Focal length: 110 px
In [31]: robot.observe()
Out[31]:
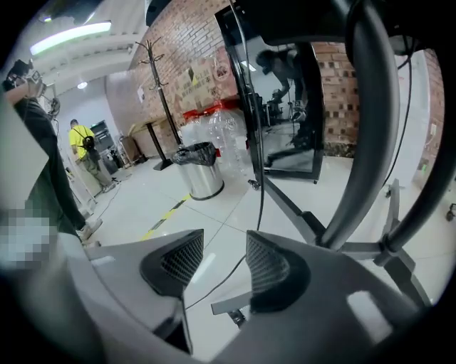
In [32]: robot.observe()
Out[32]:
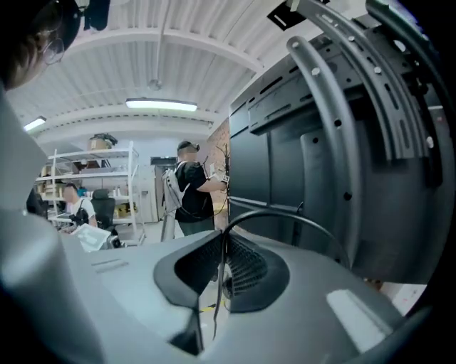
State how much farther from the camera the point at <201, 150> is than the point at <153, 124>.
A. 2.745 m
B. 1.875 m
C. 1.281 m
C.
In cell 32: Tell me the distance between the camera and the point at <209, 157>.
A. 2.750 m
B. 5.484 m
A.
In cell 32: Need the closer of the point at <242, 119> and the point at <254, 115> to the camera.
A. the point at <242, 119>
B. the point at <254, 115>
B.
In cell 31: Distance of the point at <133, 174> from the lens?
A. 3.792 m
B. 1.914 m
B.
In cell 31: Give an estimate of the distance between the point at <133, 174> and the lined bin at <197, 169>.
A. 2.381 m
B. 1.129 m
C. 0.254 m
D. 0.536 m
A.
